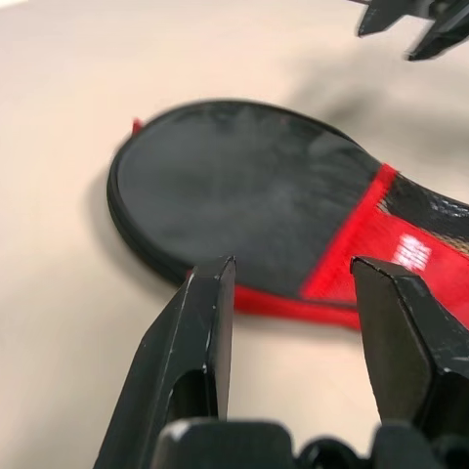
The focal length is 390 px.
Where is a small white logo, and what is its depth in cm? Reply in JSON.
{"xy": [411, 254], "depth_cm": 21.1}
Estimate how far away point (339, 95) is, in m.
0.373
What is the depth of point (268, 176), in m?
0.255
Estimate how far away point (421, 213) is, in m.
0.238
